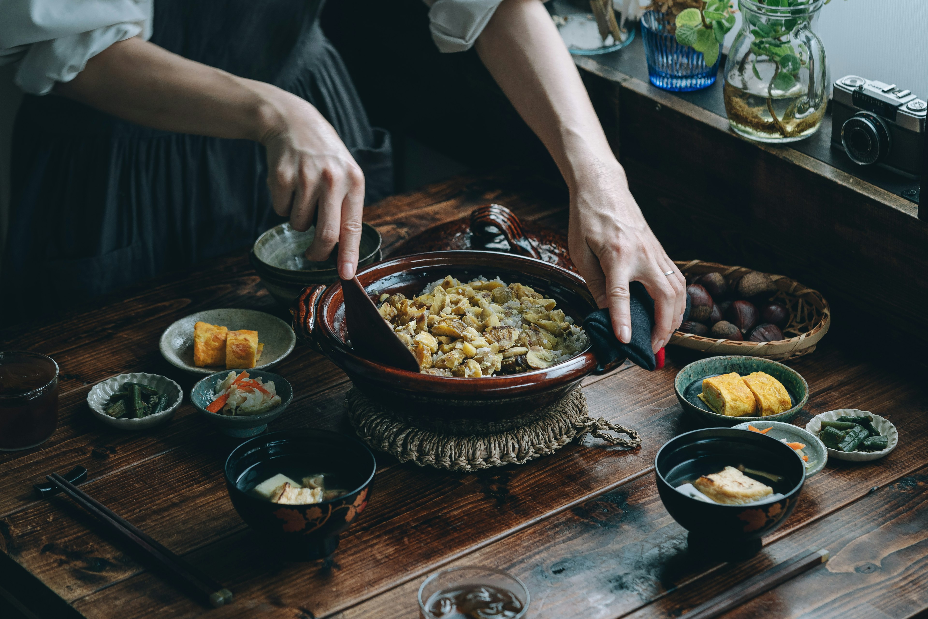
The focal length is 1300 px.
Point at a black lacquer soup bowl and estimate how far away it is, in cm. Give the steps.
Location: (301, 519)
Opposite edges: (227, 487), (370, 487)
Apparent span = 370 - 227 = 143 px
Real span ~ 11.6 cm
Distance = focal length * real span / apparent span = 1300 * 11.6 / 143 = 105.5 cm
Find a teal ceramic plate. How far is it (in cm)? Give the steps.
Location: (742, 367)
Opposite edges: (674, 387), (808, 387)
Apparent span = 808 - 674 = 134 px
Real span ~ 12.6 cm
Distance = focal length * real span / apparent span = 1300 * 12.6 / 134 = 122.2 cm
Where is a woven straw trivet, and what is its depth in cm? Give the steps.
Location: (482, 434)
Opposite edges: (359, 434), (635, 434)
Apparent span = 635 - 359 = 276 px
Real span ~ 24.1 cm
Distance = focal length * real span / apparent span = 1300 * 24.1 / 276 = 113.5 cm
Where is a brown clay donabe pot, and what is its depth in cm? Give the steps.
Location: (446, 390)
Opposite edges: (293, 328), (588, 348)
Apparent span = sqrt((588 - 293)**2 + (348 - 328)**2) = 296 px
Real span ~ 25.4 cm
Distance = focal length * real span / apparent span = 1300 * 25.4 / 296 = 111.6 cm
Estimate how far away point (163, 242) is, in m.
1.621
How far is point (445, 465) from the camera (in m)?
1.123
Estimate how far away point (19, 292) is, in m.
1.585
